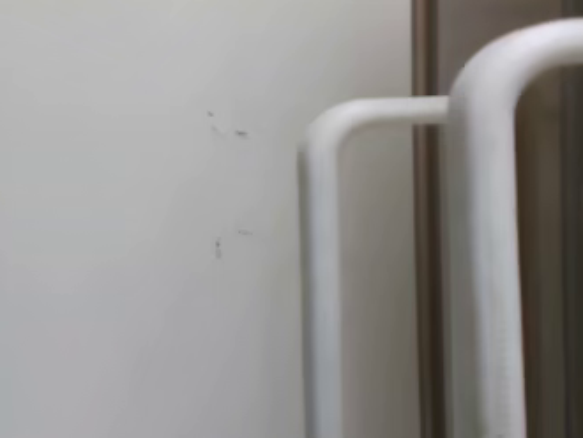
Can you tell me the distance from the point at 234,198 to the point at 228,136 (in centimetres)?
2.0

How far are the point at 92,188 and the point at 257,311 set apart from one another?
6.6 centimetres

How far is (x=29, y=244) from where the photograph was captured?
13.11 inches

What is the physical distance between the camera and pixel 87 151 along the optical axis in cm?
33.2

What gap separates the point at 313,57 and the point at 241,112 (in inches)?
1.13

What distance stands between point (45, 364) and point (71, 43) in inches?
4.00

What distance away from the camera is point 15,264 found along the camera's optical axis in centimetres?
33.3

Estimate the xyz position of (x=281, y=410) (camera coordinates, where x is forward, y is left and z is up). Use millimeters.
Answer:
(355, 3, -63)

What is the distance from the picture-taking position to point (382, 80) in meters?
0.344

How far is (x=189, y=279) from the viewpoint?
0.344 metres

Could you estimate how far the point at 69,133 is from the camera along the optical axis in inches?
12.99

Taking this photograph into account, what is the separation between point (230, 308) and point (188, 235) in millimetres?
28

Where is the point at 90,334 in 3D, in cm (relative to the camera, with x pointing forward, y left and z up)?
(34.1, 6.4, -3.7)

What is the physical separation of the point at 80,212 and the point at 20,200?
19mm

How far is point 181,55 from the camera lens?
1.090ft

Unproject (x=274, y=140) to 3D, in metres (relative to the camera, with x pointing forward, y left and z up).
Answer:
(0.341, 0.005, 0.025)

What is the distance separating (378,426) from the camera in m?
0.361

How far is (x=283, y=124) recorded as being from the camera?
0.341 meters
